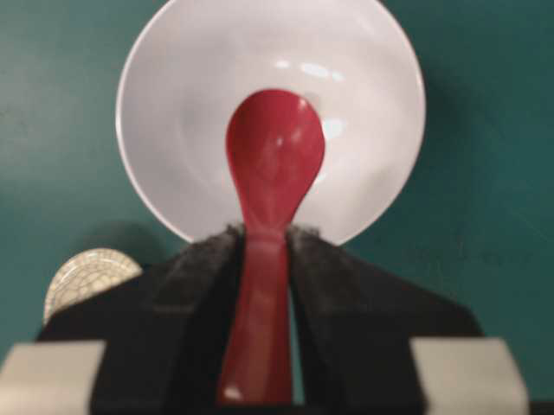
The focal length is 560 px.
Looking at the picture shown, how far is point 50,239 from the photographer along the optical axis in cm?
35.3

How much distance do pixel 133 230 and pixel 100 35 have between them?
0.13 metres

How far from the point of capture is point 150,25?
0.29m

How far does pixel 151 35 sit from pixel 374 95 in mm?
125

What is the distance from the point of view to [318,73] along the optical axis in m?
0.34

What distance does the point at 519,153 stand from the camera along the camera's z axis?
341mm

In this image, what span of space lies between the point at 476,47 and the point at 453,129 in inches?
2.13

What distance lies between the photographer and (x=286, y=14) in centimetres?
31.7

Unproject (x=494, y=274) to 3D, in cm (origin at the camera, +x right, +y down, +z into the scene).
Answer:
(13.1, 3.5, 33.4)

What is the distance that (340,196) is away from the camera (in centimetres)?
31.1

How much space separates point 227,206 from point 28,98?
0.513 feet

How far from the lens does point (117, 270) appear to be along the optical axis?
12.69 inches

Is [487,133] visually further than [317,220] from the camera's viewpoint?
Yes

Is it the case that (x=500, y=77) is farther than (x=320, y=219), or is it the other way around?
(x=500, y=77)

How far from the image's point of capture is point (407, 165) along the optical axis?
0.28m

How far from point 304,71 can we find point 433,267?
0.462 ft

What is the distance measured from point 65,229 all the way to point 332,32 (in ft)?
0.66

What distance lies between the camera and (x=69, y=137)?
14.17 inches

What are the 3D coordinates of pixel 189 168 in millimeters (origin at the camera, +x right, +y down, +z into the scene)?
(-48, -27, 321)

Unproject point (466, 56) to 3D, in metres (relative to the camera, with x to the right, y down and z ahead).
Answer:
(0.120, -0.099, 0.350)

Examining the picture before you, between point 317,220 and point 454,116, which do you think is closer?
point 317,220
